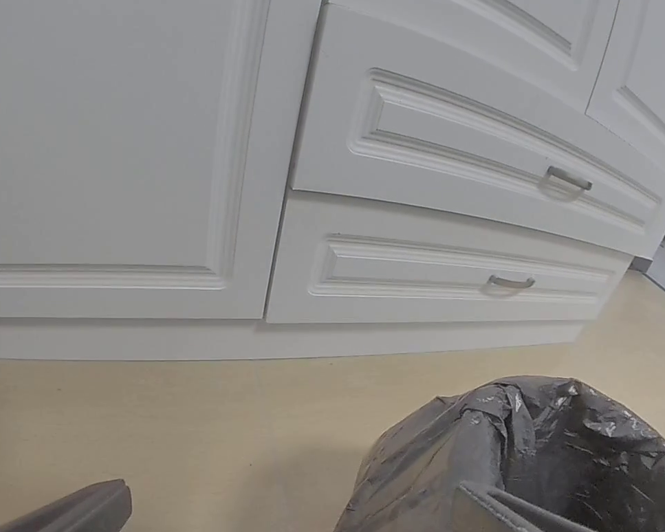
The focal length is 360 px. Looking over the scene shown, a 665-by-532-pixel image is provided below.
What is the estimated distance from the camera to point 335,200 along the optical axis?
39.9 cm

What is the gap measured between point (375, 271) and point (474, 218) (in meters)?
0.155

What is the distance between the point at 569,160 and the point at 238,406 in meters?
0.574

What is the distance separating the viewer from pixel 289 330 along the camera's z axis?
48.9 centimetres

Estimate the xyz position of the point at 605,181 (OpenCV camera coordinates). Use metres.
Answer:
(0.448, -0.149, 0.514)

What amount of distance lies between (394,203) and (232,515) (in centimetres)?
38.8

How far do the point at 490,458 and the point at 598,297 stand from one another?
0.779 meters

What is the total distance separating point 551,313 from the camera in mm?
682

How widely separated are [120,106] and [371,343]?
0.465 metres

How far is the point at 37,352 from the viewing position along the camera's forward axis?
368mm

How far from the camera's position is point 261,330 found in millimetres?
472

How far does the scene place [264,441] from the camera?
0.387 m

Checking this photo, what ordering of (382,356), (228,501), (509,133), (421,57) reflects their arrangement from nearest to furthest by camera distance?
(228,501) < (421,57) < (509,133) < (382,356)

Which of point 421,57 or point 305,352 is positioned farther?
point 305,352

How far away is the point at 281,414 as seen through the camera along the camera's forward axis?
430mm

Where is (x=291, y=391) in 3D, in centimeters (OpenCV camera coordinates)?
(-5.5, 17.2, 46.9)

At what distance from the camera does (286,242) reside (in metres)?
0.408

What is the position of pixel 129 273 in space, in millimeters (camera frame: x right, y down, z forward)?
(-227, 4, 363)

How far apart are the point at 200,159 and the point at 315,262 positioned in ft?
0.597

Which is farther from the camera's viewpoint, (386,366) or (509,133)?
(386,366)

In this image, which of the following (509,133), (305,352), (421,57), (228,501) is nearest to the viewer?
(228,501)

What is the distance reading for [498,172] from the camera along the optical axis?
0.442m

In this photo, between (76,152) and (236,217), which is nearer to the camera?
(76,152)
